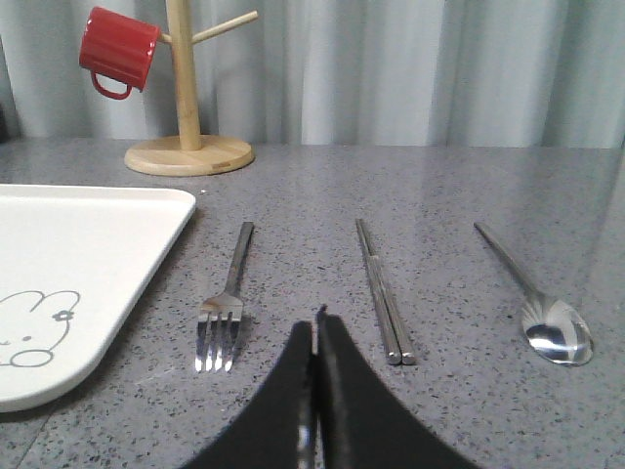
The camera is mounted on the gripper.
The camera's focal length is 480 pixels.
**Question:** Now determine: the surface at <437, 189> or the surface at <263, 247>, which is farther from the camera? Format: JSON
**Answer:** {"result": "surface at <437, 189>"}

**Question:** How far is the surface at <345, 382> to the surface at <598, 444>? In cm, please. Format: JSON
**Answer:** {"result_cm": 18.3}

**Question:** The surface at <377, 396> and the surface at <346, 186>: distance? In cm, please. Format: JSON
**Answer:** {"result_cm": 43.7}

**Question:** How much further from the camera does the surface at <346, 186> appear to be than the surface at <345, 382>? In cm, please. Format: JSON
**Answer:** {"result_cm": 42.6}

